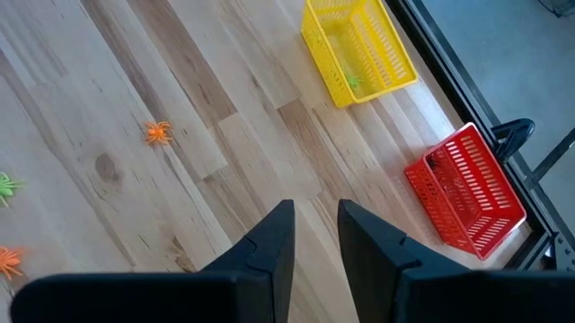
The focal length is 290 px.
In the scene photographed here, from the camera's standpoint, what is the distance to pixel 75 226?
0.277 meters

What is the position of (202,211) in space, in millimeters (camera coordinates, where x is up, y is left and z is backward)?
(-54, 99, -318)

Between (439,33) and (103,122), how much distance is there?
6.682ft

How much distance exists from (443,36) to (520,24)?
0.806 metres

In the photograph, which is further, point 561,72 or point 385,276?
point 561,72

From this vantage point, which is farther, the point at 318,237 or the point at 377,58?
the point at 377,58

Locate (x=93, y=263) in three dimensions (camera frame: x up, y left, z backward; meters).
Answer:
(-0.097, 0.190, -0.275)

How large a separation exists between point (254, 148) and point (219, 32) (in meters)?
0.156

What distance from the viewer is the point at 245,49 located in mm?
377

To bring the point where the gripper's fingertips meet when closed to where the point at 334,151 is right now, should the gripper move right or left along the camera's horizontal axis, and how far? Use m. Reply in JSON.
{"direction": "right", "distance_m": 0.044}

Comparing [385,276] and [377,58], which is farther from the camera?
[377,58]

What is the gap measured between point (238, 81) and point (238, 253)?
1.073ft

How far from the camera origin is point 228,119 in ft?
1.145

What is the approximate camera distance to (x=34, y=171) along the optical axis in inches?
10.84

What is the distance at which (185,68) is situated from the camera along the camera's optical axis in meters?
0.345

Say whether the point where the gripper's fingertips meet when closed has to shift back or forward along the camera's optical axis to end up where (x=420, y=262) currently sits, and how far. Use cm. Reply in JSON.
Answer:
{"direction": "back", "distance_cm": 4.7}

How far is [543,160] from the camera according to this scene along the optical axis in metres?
1.851

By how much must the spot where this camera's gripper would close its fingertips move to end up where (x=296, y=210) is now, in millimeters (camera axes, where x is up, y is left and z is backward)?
(-40, 7, -243)

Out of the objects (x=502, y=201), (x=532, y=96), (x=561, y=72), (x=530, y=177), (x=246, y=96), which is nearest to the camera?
(x=246, y=96)

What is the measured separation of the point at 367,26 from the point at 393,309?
43.0cm

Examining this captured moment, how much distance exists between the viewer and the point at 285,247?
72 mm

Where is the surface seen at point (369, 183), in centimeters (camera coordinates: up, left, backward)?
(-2.9, -10.3, -39.4)

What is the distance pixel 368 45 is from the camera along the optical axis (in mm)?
426

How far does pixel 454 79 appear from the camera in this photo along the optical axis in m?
0.467

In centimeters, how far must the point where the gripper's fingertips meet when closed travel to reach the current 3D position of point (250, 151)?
25.0

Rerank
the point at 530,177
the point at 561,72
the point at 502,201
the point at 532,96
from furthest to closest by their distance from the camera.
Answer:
the point at 561,72, the point at 532,96, the point at 530,177, the point at 502,201

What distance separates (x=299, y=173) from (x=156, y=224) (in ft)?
0.557
